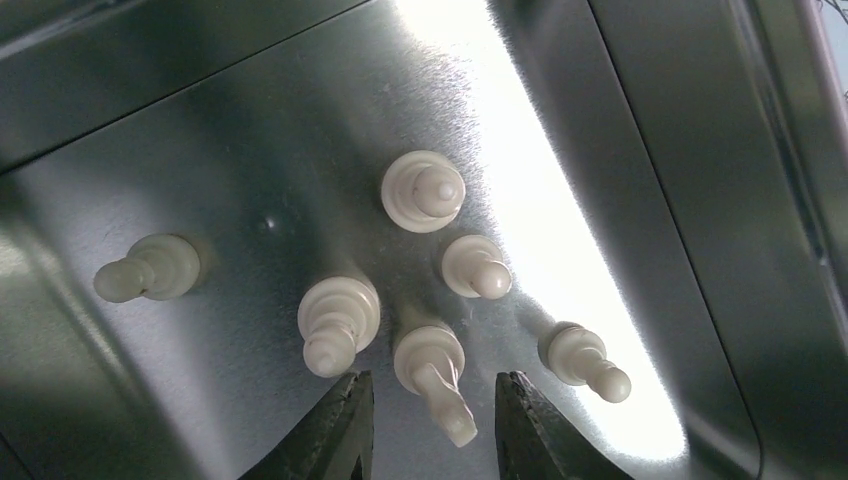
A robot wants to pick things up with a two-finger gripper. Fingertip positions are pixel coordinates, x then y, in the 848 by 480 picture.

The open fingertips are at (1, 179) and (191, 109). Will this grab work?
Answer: No

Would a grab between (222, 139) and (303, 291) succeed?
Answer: No

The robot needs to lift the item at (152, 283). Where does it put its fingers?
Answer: [[71, 301], [247, 229]]

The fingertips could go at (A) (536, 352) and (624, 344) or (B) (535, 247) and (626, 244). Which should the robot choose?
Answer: A

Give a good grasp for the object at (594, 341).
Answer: [[536, 407], [622, 310]]

